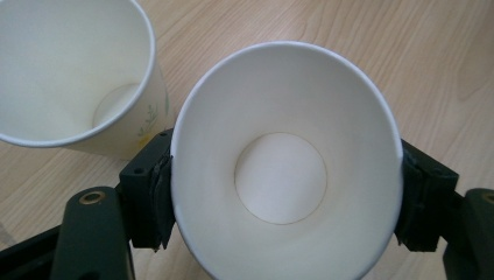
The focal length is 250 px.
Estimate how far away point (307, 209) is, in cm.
13.3
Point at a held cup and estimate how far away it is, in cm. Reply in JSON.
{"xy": [286, 169], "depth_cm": 14.2}
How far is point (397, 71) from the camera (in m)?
0.191
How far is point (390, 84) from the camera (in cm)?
18.8
